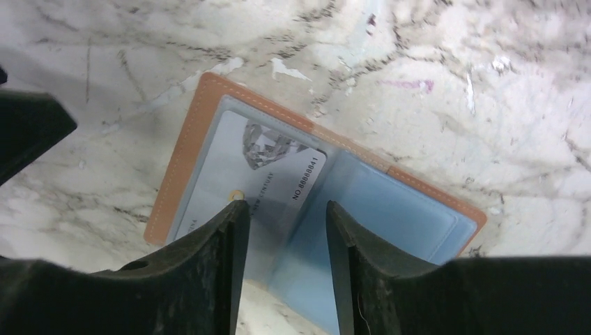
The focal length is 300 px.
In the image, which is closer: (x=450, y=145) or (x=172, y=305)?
(x=172, y=305)

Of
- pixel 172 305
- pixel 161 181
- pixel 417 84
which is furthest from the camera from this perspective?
pixel 161 181

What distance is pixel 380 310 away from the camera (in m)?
0.062

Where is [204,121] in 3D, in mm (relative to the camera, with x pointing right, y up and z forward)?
(-47, 25, 154)

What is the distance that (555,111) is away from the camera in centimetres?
14.0

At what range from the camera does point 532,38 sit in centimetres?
13.1

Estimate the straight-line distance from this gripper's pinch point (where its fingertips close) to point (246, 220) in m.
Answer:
0.022

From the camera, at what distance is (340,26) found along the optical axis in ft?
0.444

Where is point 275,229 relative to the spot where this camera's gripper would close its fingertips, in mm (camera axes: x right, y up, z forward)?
(-7, -14, 17)

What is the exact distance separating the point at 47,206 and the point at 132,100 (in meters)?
0.091

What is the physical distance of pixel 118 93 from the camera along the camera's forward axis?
0.153m

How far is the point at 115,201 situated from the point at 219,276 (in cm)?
10.8

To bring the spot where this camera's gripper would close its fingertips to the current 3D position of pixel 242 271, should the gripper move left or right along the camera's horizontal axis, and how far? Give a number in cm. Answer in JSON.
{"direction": "left", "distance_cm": 2.1}

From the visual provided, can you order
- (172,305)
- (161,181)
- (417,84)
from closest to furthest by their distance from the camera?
(172,305) → (417,84) → (161,181)

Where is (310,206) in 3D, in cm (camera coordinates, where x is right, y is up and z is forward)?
(0.7, -2.0, 16.1)

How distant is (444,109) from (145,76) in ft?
0.482

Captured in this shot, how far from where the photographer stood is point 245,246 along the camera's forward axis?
0.515 feet

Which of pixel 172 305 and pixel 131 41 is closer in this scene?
pixel 172 305

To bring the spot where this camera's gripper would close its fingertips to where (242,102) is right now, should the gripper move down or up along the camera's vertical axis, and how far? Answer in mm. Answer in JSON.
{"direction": "up", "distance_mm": 52}

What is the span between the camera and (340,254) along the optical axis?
0.385 feet

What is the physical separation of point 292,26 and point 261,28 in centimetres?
1.4

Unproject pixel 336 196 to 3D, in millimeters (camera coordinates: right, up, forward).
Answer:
(20, -14, 158)

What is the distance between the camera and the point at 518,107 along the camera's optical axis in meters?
0.140

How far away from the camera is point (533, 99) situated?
0.455ft

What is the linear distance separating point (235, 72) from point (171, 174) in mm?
67

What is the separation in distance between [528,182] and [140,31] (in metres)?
0.205
